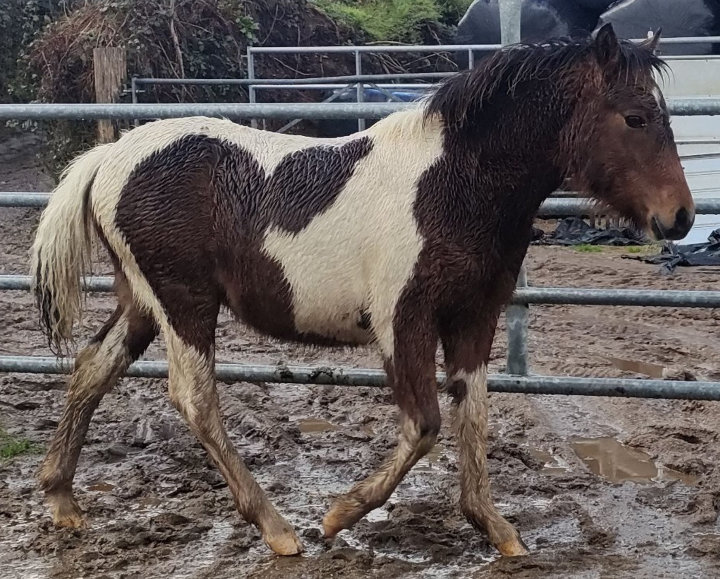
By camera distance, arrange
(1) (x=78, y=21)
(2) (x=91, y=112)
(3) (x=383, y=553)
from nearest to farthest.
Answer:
(3) (x=383, y=553) < (2) (x=91, y=112) < (1) (x=78, y=21)

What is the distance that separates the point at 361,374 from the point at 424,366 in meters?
0.91

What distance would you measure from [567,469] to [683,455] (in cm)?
50

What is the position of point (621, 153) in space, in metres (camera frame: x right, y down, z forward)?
(0.81, -0.42, 2.98)

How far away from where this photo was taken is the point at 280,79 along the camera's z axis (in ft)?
39.0

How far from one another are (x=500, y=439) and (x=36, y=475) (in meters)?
1.95

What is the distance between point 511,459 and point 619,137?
1556 millimetres

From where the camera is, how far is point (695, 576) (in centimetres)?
288

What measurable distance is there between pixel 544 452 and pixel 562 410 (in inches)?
23.4

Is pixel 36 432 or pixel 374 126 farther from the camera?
pixel 36 432

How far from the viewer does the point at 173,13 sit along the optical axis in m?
11.4

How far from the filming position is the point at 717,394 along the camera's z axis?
12.2ft

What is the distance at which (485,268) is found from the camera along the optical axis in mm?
3052

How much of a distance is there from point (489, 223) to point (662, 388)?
1.16 meters

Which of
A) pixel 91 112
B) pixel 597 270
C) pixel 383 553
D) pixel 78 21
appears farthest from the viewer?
pixel 78 21

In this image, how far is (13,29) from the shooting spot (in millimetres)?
12883

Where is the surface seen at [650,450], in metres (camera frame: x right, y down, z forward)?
(1.23, 0.68, 4.09)

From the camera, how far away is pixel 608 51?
9.71 feet

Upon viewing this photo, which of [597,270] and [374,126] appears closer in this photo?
[374,126]

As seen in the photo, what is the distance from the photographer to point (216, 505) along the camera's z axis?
352 centimetres

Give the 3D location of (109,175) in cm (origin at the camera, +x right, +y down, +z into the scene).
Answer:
(-85, -39, 328)

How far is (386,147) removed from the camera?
10.4 ft

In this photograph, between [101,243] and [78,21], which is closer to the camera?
[101,243]
